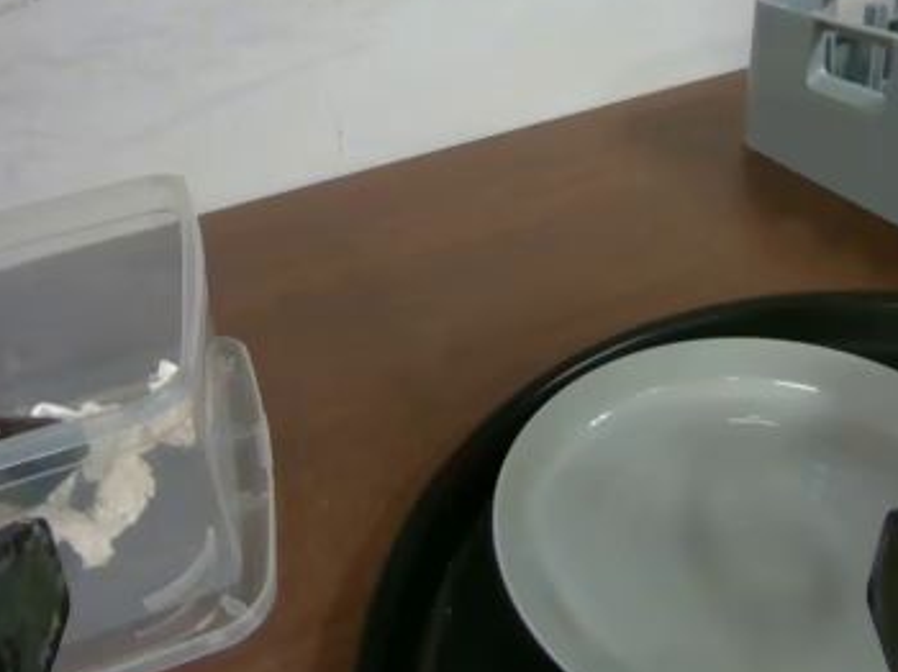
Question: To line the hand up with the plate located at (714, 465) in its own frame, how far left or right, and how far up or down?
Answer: Right 0.097 m, down 0.146 m.

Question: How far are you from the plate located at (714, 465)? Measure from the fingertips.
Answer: ~0.261 m.

